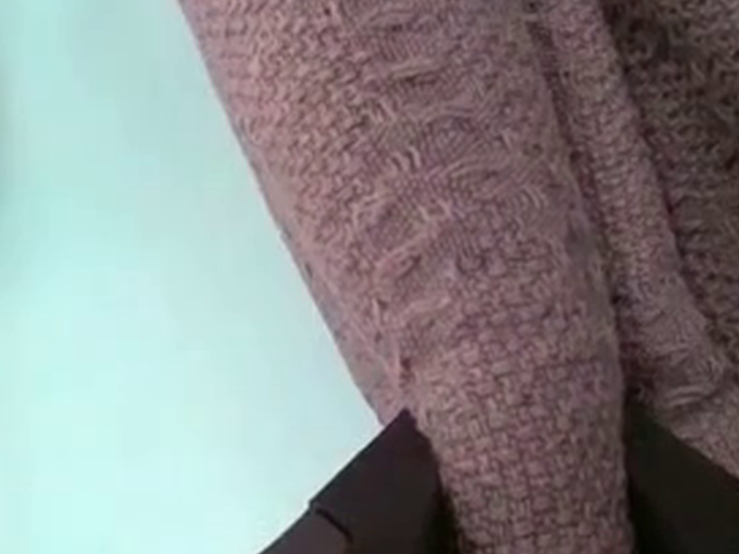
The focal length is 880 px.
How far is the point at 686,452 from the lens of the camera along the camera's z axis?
3.31 inches

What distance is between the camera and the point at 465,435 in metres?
0.084

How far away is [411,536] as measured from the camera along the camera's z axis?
0.070 meters

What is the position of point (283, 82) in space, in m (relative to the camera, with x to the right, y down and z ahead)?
(-0.009, -0.022, 0.099)

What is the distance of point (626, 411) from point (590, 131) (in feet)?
0.133

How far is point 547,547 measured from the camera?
7.9 centimetres

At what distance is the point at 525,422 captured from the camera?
0.272ft

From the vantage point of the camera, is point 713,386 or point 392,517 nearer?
point 392,517

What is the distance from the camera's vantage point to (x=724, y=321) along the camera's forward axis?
13.3 centimetres

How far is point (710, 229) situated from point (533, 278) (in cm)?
6.1

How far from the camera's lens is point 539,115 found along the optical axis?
0.325ft

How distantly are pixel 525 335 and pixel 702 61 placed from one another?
7.5 cm

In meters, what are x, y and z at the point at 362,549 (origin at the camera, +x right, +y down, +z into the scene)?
(0.000, 0.021, 0.066)

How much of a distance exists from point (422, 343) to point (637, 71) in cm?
8.1

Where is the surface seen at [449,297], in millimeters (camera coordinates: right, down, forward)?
(8, 2, 89)

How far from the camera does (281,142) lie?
10.0 cm

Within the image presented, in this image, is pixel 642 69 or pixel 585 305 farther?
pixel 642 69

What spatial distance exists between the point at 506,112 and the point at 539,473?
40mm

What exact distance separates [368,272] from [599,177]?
0.038m

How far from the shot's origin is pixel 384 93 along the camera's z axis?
9.5cm
